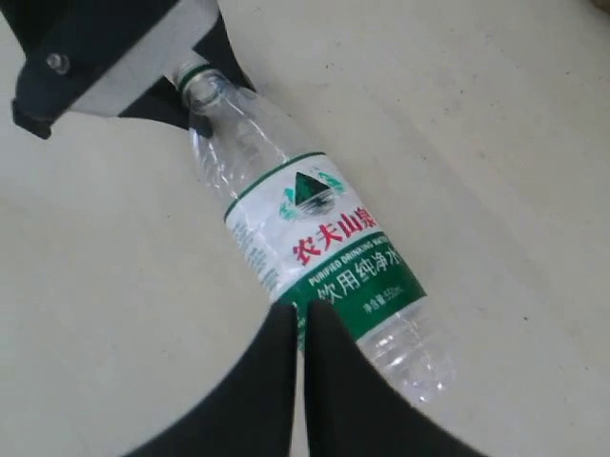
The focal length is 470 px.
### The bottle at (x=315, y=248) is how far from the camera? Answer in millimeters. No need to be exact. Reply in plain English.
The bottle at (x=315, y=248) sits 194 mm from the camera.

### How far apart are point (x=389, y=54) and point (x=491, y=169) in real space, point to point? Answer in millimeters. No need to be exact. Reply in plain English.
Point (x=491, y=169) lies at a distance from point (x=389, y=54) of about 95 mm.

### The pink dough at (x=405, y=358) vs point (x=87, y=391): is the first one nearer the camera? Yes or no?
This photo doesn't show any pink dough.

